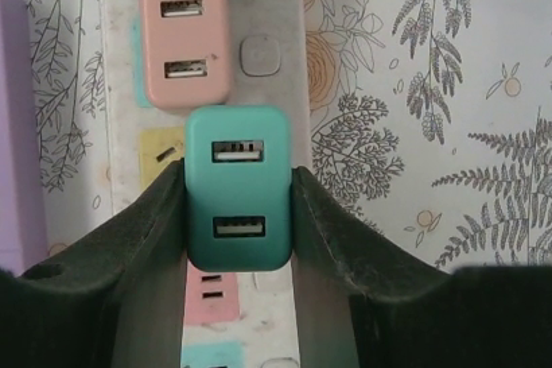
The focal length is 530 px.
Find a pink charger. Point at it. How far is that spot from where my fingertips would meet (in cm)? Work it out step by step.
Where the fingertips would meet: pixel (241, 176), depth ≈ 14.9 cm
Pink charger: pixel (183, 6), depth ≈ 15.7 cm
Ahead = object depth − fingertip depth = 15.7 − 14.9 = 0.8 cm
Right of the fingertips ≈ -1.7 cm
Down from the fingertips ≈ -4.9 cm
Straight-line distance = √(ahead² + right² + down²) = √(0.8² + (-1.7)² + (-4.9)²) = 5.2 cm
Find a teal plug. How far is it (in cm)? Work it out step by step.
Position in the image: (237, 144)
Edges: (238, 107), (238, 271)
Size in the image = 271 − 107 = 164 px
Physical size ≈ 4.1 cm
Distance = focal length × physical size ÷ size in the image = 530 × 4.1 ÷ 164 = 13.2 cm
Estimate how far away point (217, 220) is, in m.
0.13
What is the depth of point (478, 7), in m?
0.24
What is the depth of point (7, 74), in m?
0.20
